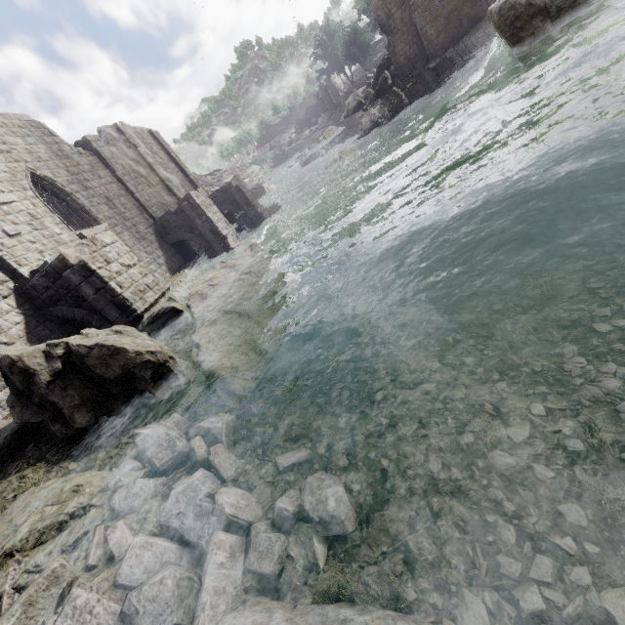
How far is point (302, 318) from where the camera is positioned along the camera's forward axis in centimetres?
714

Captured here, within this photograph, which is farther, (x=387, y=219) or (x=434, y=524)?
(x=387, y=219)

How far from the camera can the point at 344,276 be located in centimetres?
768

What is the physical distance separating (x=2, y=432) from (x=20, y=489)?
7.48 feet

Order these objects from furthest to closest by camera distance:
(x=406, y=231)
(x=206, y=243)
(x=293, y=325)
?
(x=206, y=243) → (x=406, y=231) → (x=293, y=325)

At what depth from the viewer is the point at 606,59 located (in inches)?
372

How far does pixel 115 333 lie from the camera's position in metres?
6.90

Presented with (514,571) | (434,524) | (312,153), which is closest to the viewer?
(514,571)

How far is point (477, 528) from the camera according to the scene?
2.59m

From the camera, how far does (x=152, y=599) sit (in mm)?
2750

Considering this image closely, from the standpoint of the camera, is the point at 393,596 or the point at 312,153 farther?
the point at 312,153

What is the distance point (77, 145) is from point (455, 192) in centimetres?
2027

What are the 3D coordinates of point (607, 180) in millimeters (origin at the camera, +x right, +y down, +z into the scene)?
(5358, -2400, 5668)

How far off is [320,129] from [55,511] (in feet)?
214

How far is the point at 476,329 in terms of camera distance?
14.5ft

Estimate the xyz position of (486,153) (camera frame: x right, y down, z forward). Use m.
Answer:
(5.66, -5.15, 10.15)

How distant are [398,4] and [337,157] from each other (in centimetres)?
1336

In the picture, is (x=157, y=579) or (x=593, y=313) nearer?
(x=157, y=579)

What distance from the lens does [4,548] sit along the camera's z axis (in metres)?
4.06

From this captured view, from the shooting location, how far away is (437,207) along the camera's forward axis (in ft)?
29.1

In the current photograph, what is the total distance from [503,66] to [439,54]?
1527 centimetres

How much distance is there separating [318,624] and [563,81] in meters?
15.2

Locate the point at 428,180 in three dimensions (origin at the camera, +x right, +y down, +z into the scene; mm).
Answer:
(4149, -4744, 11203)
